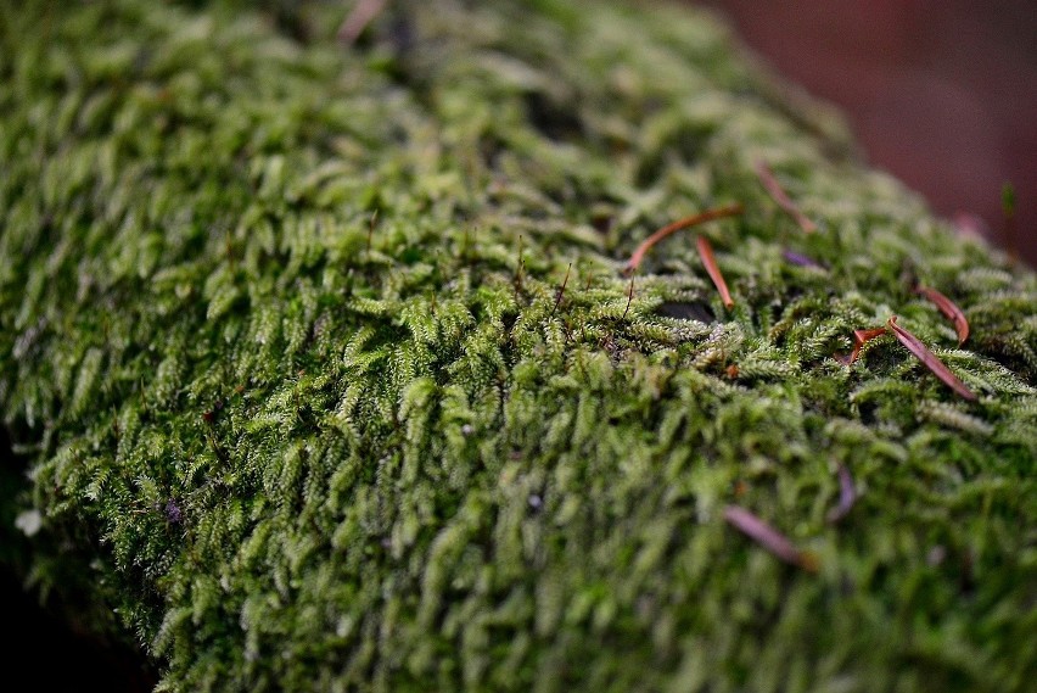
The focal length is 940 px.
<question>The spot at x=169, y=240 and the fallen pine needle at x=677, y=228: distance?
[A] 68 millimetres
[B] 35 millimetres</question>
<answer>A</answer>
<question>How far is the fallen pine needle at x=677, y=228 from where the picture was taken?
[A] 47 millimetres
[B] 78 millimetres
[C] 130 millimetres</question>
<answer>C</answer>
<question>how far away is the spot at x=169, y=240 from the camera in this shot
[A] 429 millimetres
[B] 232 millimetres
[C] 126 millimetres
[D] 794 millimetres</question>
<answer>C</answer>
